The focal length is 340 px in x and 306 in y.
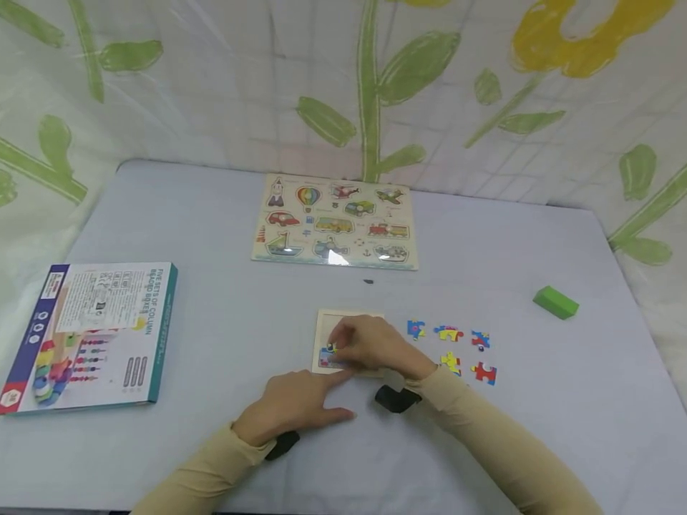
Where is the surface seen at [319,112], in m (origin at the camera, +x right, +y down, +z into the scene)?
(-0.039, -0.257, 0.540)

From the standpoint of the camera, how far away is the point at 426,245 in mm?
641

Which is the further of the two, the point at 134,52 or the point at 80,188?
the point at 80,188

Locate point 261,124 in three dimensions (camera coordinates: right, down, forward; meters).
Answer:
(-0.138, -0.249, 0.572)

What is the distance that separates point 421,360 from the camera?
16.11 inches

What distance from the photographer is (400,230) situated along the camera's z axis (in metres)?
0.651

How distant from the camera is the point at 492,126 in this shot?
22.03 inches

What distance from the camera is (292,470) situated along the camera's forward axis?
1.412 feet

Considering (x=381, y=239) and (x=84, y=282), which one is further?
(x=381, y=239)

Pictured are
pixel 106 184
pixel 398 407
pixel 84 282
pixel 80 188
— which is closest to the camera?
pixel 398 407

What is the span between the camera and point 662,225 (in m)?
0.594

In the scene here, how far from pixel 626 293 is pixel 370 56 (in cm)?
64.3

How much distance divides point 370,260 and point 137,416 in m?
0.415

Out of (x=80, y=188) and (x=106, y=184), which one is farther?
(x=106, y=184)

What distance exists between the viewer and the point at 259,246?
1.942ft

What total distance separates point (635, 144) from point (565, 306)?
0.336 meters

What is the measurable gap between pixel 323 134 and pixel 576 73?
380mm

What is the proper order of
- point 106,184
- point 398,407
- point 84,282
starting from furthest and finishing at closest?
point 106,184 → point 84,282 → point 398,407

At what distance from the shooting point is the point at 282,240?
23.76 inches

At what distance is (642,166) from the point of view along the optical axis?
62.2 cm

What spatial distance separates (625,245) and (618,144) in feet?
0.734

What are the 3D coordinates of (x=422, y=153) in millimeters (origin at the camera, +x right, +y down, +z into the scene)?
(144, -210, 614)

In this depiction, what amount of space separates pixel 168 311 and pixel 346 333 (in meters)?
0.266
